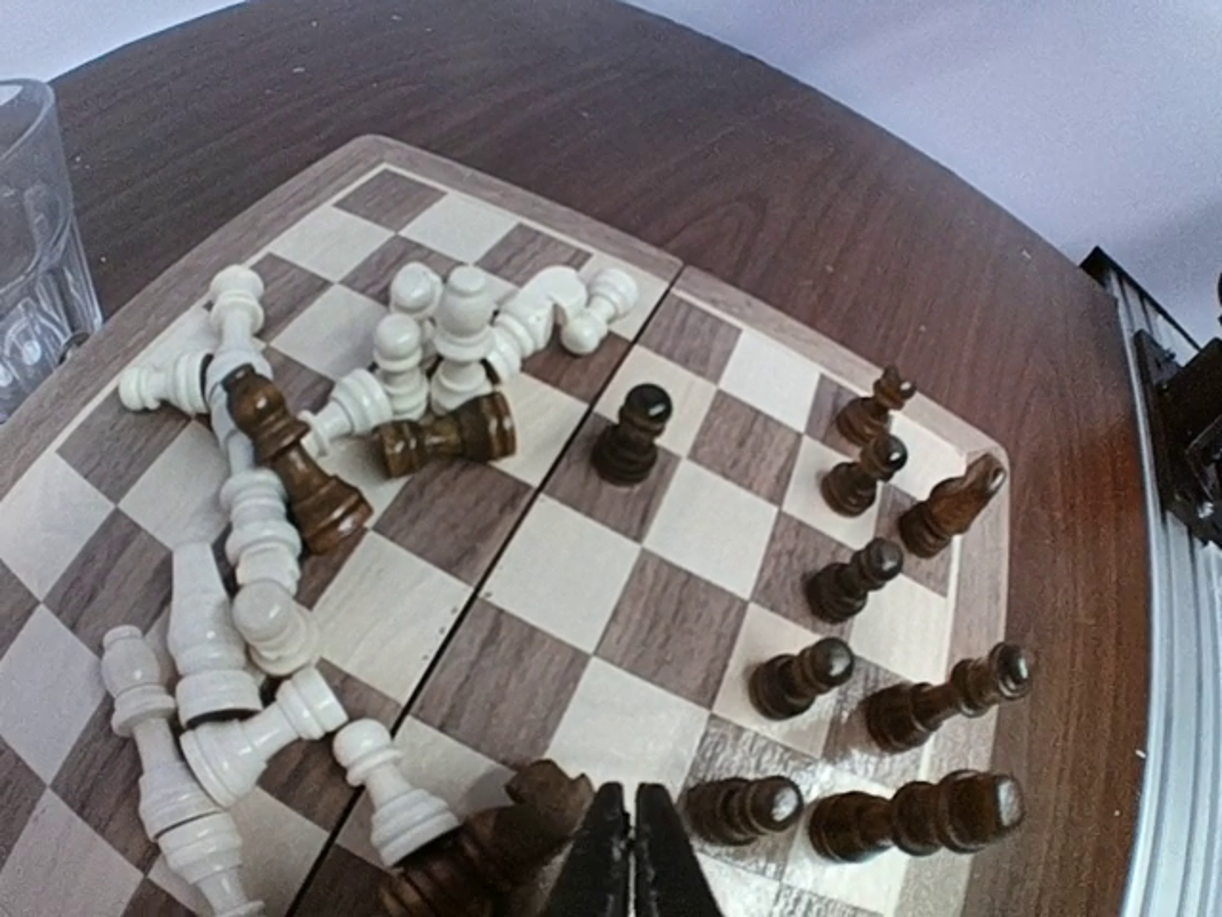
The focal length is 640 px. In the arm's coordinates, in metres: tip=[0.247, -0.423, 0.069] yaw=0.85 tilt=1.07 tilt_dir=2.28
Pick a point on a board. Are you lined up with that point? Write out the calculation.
Board: at (524, 610)
Spot straight below the gripper: (596, 826)
Gap right in the image ≈ -0.018 m
Gap up in the image ≈ 0.045 m
Image right, in the arm's axes = (cos(yaw), sin(yaw)) = (cos(0.85), sin(0.85)) = (0.660, 0.751)
Image up, in the arm's axes = (-sin(yaw), cos(yaw)) = (-0.751, 0.660)
Move = gap right × image right + gap up × image up = -0.018 × (0.660, 0.751) + 0.045 × (-0.751, 0.660) = (-0.046, 0.016) m
New position = tip + move = (0.247, -0.423) + (-0.046, 0.016) = (0.201, -0.407) m
Length of the move = √((-0.046)² + 0.016²) = 0.049 m
Lined up (within 0.02 m)? 0.049 ≥ 0.02, so no
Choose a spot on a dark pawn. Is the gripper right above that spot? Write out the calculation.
Dark pawn: at (625, 449)
Spot straight below the gripper: (596, 826)
Gap right in the image ≈ 0.001 m
Gap up in the image ≈ 0.085 m
Image right, in the arm's axes = (cos(yaw), sin(yaw)) = (cos(0.85), sin(0.85)) = (0.660, 0.751)
Image up, in the arm's axes = (-sin(yaw), cos(yaw)) = (-0.751, 0.660)
Move = gap right × image right + gap up × image up = 0.001 × (0.660, 0.751) + 0.085 × (-0.751, 0.660) = (-0.063, 0.057) m
New position = tip + move = (0.247, -0.423) + (-0.063, 0.057) = (0.184, -0.366) m
Length of the move = √((-0.063)² + 0.057²) = 0.085 m
Lined up (within 0.02 m)? 0.085 ≥ 0.02, so no
